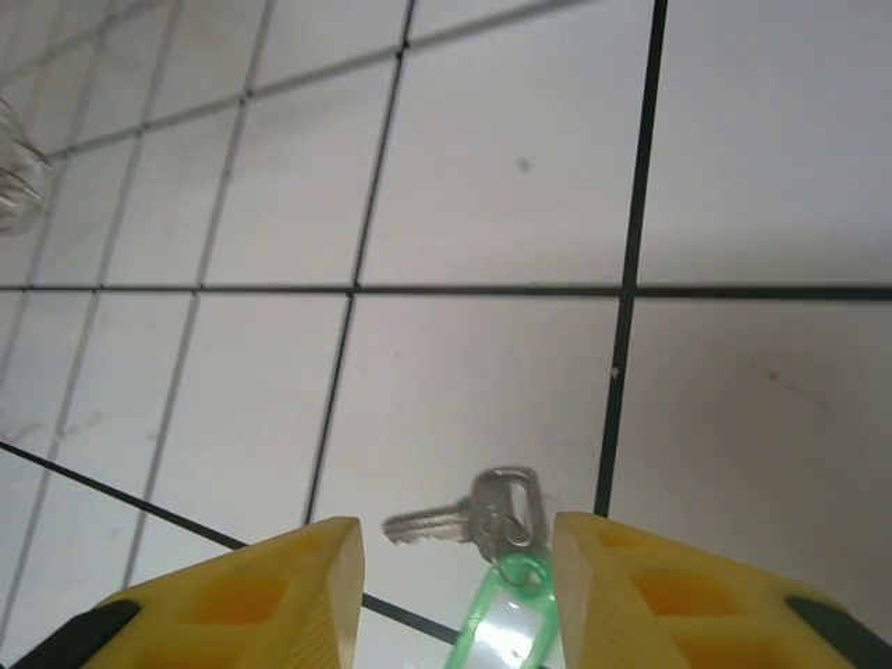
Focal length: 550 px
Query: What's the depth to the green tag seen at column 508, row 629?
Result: 144 millimetres
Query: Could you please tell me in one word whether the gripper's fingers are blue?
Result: Yellow.
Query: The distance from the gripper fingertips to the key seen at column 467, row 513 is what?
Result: 67 millimetres
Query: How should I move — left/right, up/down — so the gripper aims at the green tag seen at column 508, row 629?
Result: Right 14 millimetres and down 60 millimetres
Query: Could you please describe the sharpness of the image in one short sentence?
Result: The image is somewhat soft and lacks fine detail.
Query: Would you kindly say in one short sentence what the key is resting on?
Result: The key is resting on a white tiled surface with dark grout lines.
